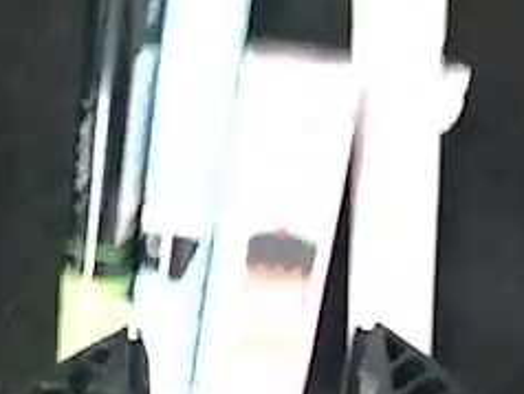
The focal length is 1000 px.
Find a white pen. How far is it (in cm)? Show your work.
Pixel: (406, 1)
Endpoints: (352, 31), (445, 31)
Apparent span = 445 − 352 = 93 px
Real span ≈ 1.3 cm
Depth = focal length × real span / apparent span = 1000 × 1.3 / 93 = 14.0 cm
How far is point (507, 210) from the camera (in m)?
0.155
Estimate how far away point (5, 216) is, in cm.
16.0
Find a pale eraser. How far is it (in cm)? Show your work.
Pixel: (276, 219)
Endpoints: (213, 247), (329, 265)
Apparent span = √((329 − 213)² + (265 − 247)²) = 117 px
Real span ≈ 1.8 cm
Depth = focal length × real span / apparent span = 1000 × 1.8 / 117 = 15.4 cm
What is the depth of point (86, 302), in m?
0.155
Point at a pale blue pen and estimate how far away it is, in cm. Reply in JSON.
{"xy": [212, 1], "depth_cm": 14.1}
